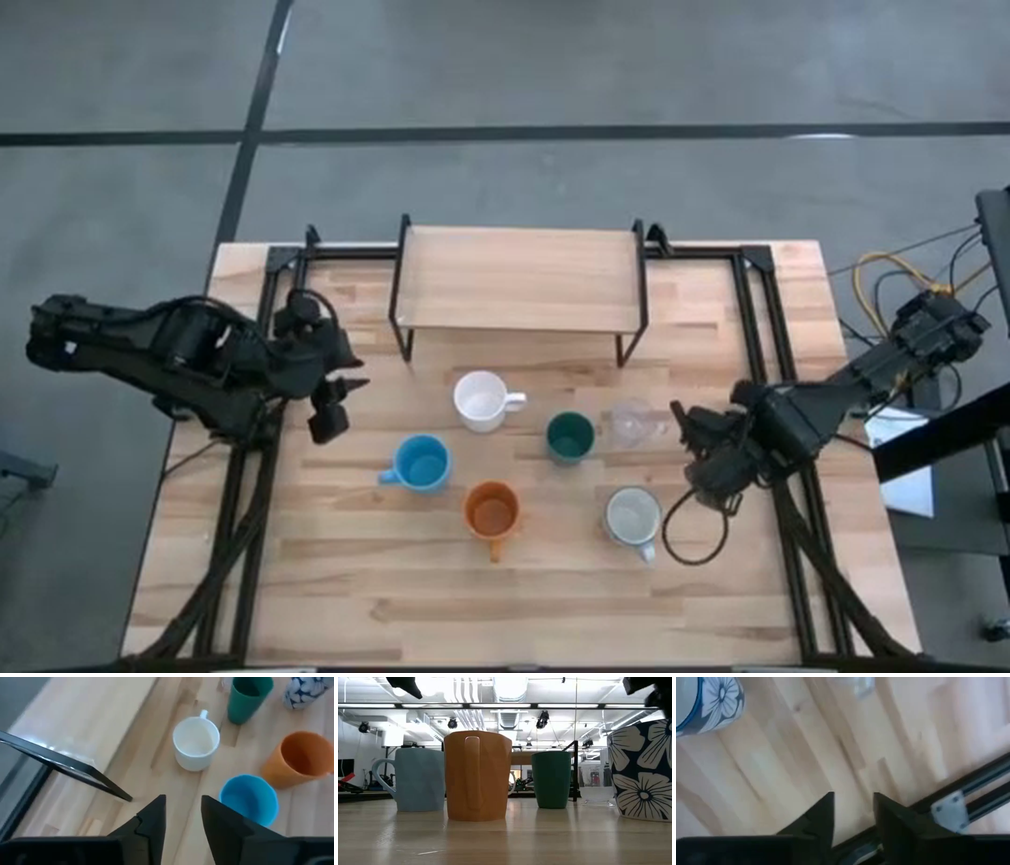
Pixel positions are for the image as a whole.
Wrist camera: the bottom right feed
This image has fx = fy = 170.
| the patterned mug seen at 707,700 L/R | left |
